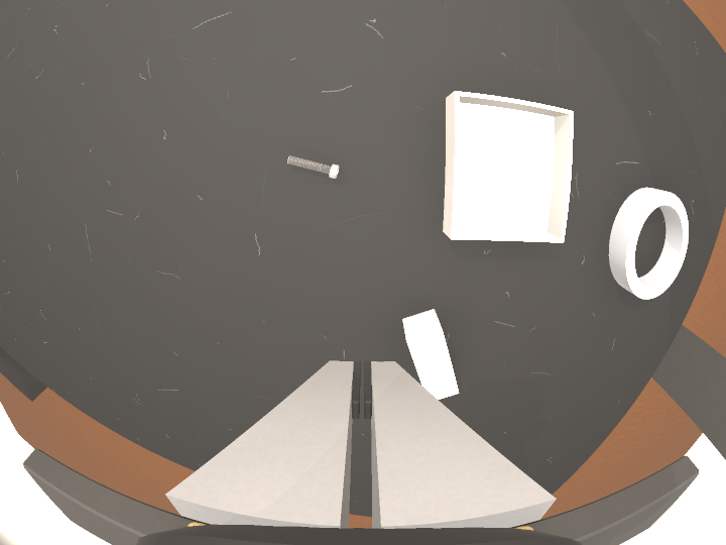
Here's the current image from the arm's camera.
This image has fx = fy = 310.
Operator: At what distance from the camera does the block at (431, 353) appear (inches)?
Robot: 8 in
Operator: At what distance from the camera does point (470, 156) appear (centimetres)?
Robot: 19 cm
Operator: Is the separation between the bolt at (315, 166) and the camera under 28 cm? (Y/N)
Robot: Y
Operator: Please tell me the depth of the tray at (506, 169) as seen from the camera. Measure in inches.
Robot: 8 in
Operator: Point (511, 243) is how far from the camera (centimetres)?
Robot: 22 cm
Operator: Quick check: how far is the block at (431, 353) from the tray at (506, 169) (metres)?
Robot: 0.14 m
